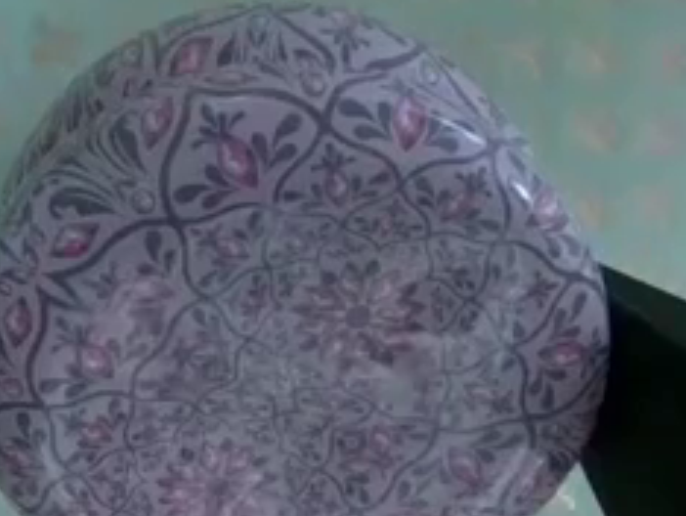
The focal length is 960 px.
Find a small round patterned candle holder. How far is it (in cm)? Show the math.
Pixel: (285, 318)
Edge pixels: (9, 184), (571, 465)
Span in pixels = √((571 - 9)² + (465 - 184)²) = 628 px
True span ≈ 6.1 cm
Depth = focal length · true span / span in pixels = 960 · 6.1 / 628 = 9.3 cm
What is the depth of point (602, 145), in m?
0.28
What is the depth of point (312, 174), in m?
0.09
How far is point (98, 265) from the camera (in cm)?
8.7
